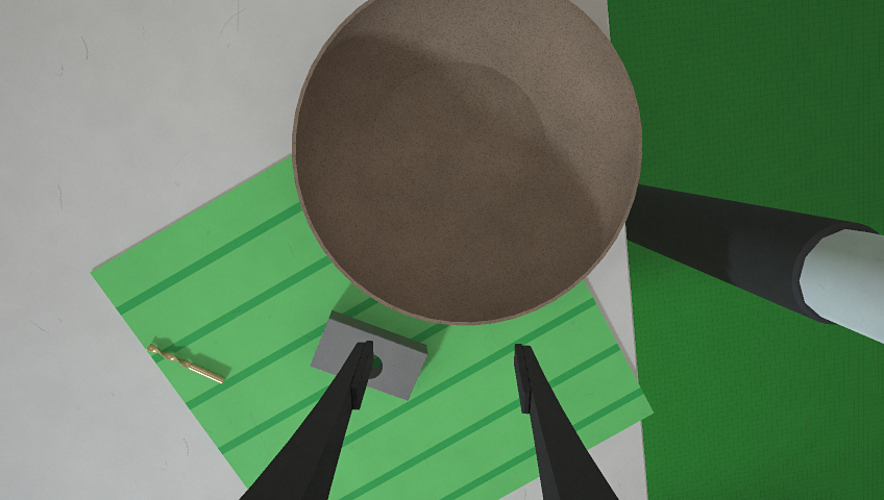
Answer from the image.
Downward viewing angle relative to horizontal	78°
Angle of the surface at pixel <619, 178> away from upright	12°
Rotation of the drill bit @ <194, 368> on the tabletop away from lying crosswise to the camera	29°
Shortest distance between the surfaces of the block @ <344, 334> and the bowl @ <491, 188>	5 centimetres
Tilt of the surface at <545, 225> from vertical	51°
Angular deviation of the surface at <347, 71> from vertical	38°
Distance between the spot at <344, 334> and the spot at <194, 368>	13 centimetres
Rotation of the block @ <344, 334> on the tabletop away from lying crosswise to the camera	23°
